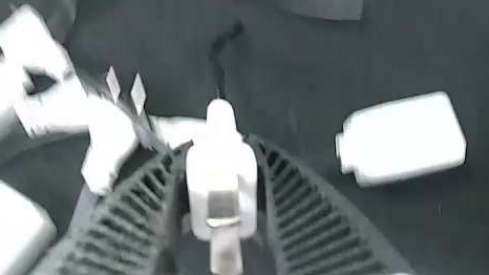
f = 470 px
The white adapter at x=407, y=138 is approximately 0.035m in width.
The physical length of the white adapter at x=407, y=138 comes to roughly 0.056m.
